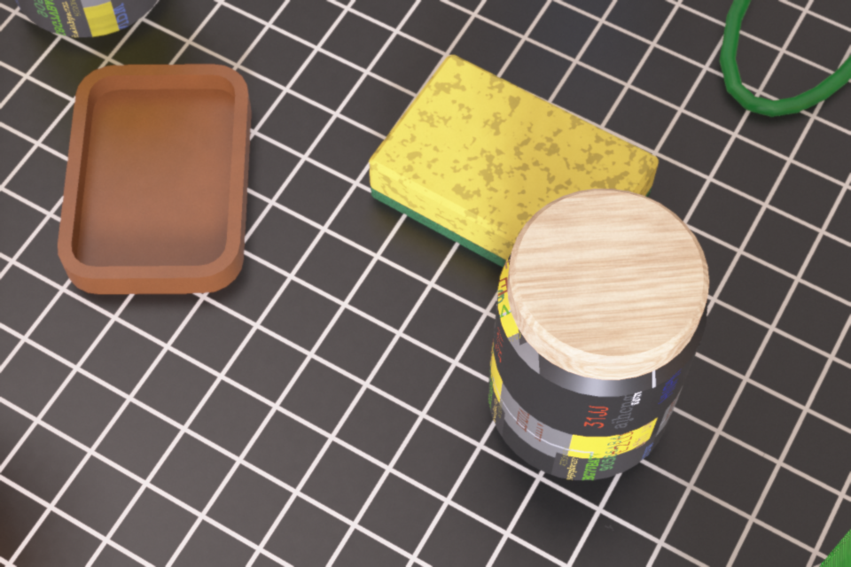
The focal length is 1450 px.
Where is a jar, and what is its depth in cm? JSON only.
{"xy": [595, 331], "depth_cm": 43.9}
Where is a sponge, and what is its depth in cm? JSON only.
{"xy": [494, 159], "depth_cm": 55.8}
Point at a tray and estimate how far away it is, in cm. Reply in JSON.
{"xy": [156, 180], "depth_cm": 57.9}
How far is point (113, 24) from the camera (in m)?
0.605
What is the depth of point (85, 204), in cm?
57.4
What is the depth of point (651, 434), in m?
0.500
